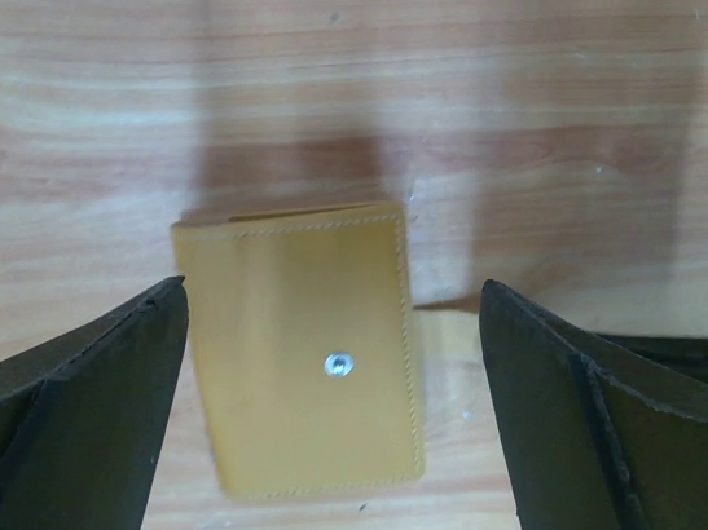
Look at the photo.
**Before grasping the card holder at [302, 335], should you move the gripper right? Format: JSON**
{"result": false}

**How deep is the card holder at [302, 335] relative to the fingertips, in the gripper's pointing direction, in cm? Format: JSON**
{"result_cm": 0.8}

